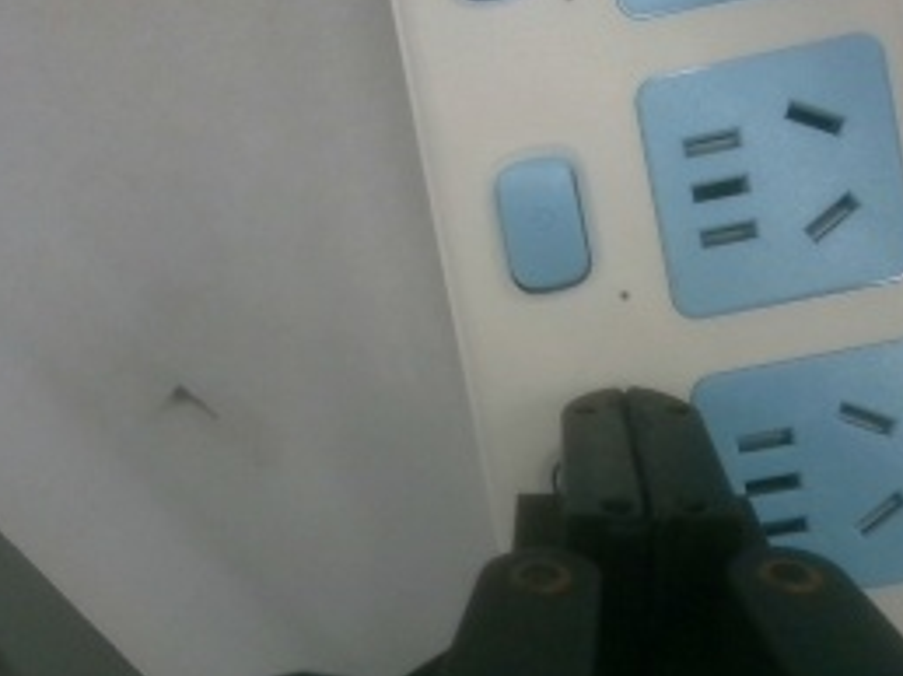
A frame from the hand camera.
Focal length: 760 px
If you edit the photo so the power strip at (726, 173) and the blue switch at (544, 222) trade places, would the power strip at (726, 173) then be on the right or left of the blue switch at (544, 222)? Return JSON.
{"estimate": "left"}
Reading this image like a line of English text, which would you reach first, the blue switch at (544, 222) or the power strip at (726, 173)? Return JSON.
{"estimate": "the blue switch"}
